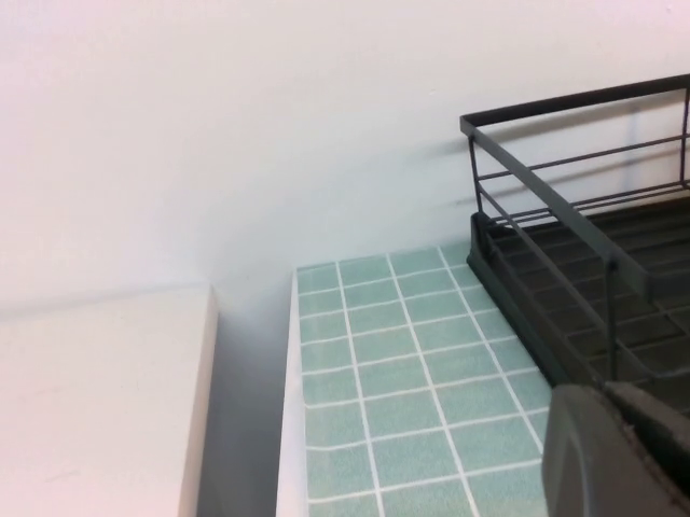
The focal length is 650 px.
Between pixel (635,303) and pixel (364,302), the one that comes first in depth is pixel (635,303).
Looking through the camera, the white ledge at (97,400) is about fifty-two centimetres away.
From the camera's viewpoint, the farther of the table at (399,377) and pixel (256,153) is pixel (256,153).
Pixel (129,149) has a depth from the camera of fifty-nine centimetres.
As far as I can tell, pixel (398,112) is sixty centimetres from the camera.
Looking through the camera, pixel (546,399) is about forty-three centimetres away.
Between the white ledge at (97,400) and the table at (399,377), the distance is twenty-four centimetres.
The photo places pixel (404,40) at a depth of fifty-seven centimetres.
